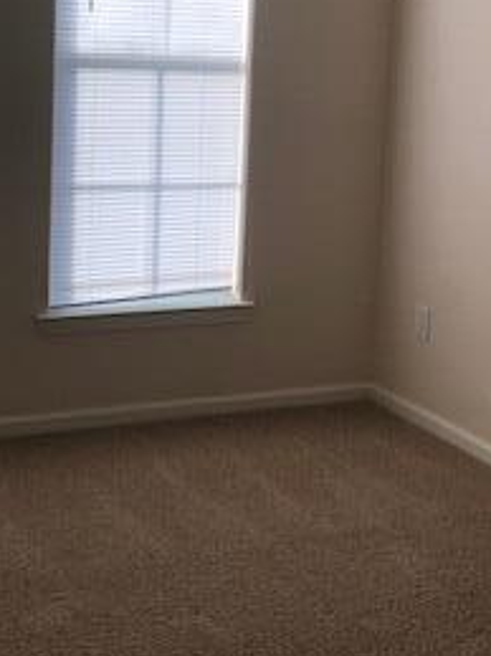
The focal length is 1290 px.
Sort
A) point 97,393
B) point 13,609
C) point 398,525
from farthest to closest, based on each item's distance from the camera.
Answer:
point 97,393
point 398,525
point 13,609

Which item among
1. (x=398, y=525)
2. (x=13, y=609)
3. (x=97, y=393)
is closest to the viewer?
(x=13, y=609)

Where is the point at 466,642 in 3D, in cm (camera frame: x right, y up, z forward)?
(56, -79, 331)

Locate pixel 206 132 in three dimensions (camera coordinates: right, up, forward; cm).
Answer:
(-15, 73, 483)

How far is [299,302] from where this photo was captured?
514 centimetres

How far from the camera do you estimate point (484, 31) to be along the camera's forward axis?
14.9ft

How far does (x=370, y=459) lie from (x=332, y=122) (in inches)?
52.7

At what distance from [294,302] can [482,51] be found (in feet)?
4.09

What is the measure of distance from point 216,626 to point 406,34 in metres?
2.60

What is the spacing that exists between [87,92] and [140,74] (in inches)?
8.4

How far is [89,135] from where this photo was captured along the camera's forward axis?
463cm

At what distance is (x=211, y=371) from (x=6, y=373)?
80 cm

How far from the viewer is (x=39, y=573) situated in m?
3.63

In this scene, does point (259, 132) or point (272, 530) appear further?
point (259, 132)

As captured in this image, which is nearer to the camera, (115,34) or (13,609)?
(13,609)

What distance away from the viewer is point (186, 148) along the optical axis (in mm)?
4808

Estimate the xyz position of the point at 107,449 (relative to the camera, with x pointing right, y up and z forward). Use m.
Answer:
(-0.48, -0.42, 4.65)

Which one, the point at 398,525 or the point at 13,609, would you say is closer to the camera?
the point at 13,609

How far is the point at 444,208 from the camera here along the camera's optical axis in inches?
190

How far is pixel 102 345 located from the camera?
4.82 metres

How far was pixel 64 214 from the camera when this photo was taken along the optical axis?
4644 mm

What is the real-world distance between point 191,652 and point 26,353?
1751 millimetres

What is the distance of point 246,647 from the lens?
10.7 feet
